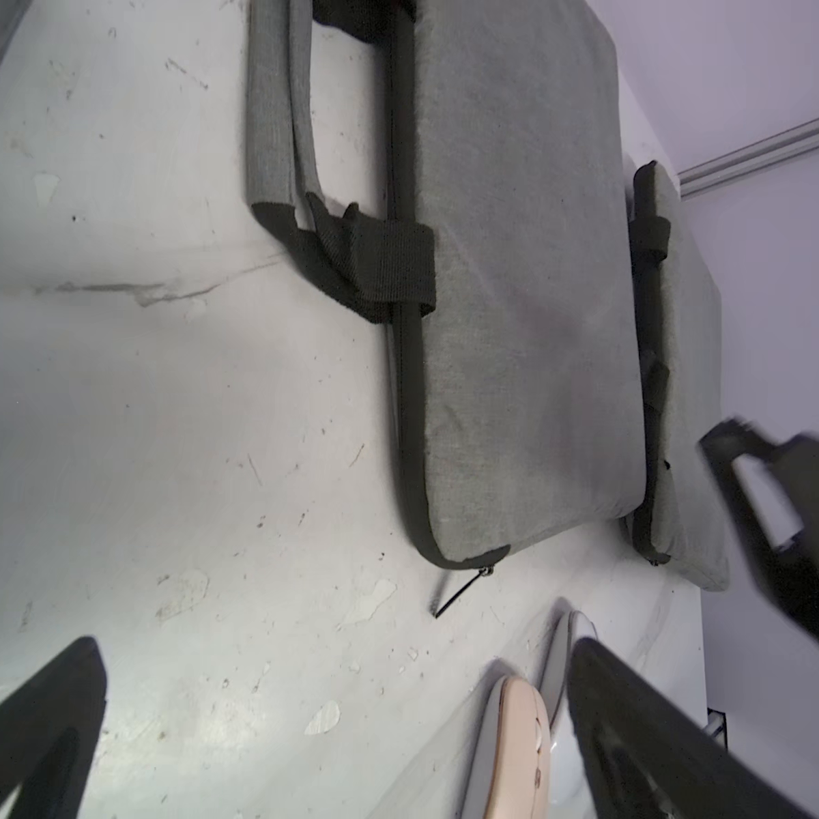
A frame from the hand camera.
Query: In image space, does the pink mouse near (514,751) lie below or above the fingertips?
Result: below
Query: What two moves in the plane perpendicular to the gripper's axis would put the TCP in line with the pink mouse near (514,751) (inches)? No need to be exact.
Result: right by 4 and down by 7
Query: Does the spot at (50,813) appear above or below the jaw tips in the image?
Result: below
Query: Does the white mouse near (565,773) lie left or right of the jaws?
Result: right
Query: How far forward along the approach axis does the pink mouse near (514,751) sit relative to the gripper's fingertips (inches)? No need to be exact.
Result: 3
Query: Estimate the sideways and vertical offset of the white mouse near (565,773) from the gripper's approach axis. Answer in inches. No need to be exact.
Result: right by 6 and down by 10
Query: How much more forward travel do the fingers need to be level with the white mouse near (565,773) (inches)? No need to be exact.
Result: 4
